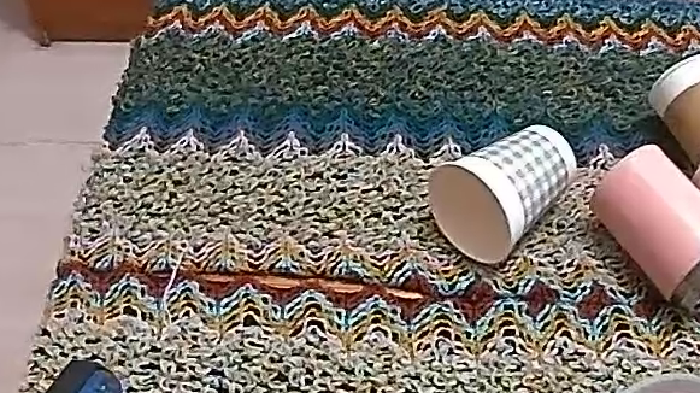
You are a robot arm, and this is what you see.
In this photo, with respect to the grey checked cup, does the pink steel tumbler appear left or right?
right

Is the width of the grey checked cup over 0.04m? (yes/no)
Yes

